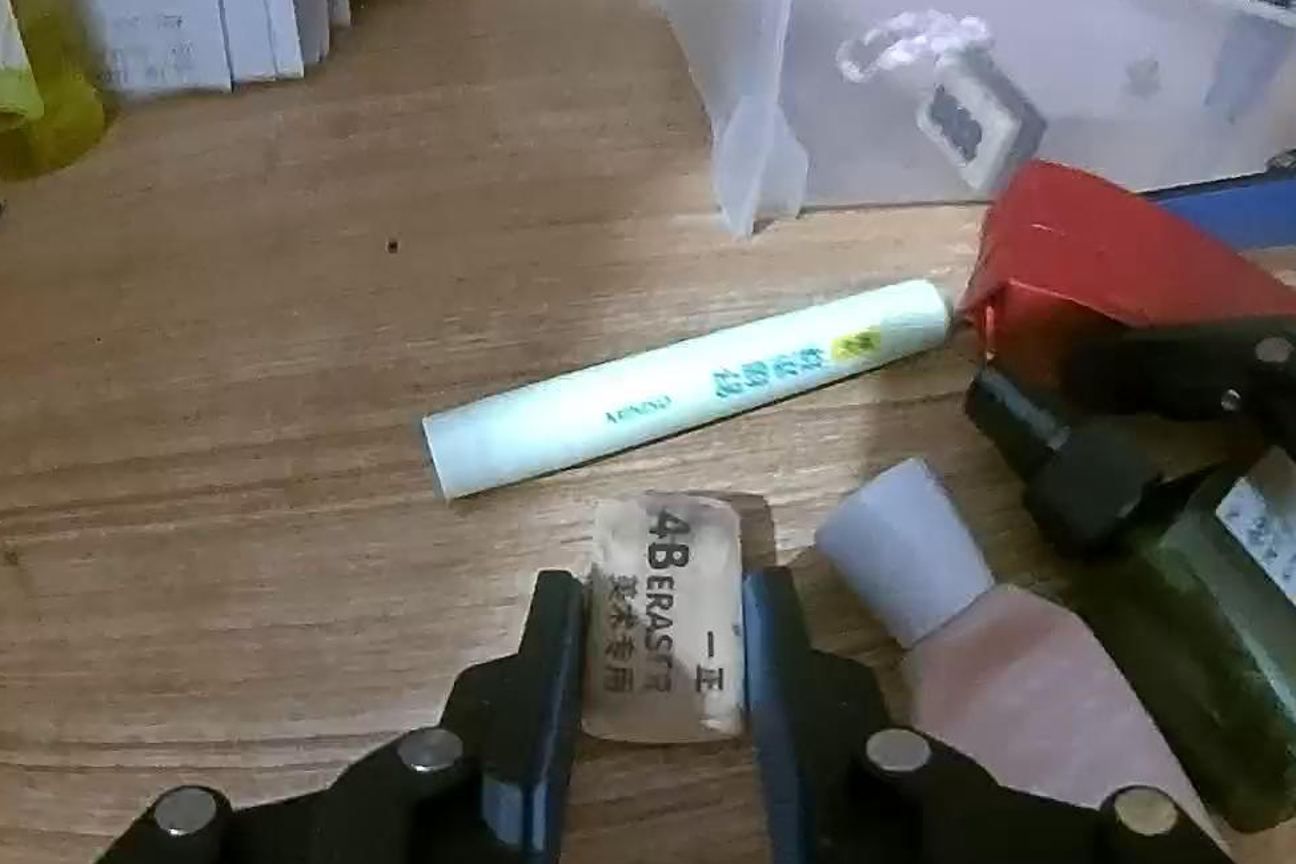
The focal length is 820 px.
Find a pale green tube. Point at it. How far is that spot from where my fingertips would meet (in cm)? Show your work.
Where the fingertips would meet: pixel (664, 601), depth ≈ 13.1 cm
Pale green tube: pixel (682, 389), depth ≈ 14.7 cm
Ahead = object depth − fingertip depth = 14.7 − 13.1 = 1.6 cm
Right of the fingertips ≈ 0.3 cm
Down from the fingertips ≈ -3.5 cm
Total distance = √(ahead² + right² + down²) = √(1.6² + 0.3² + (-3.5)²) = 3.9 cm
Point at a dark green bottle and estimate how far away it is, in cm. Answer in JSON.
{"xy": [1282, 675], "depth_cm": 9.1}
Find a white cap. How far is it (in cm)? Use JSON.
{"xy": [906, 550], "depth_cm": 11.7}
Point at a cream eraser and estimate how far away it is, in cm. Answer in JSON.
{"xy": [669, 662], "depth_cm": 11.7}
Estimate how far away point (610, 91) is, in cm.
23.2
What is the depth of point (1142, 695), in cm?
11.0
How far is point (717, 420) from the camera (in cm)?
15.3
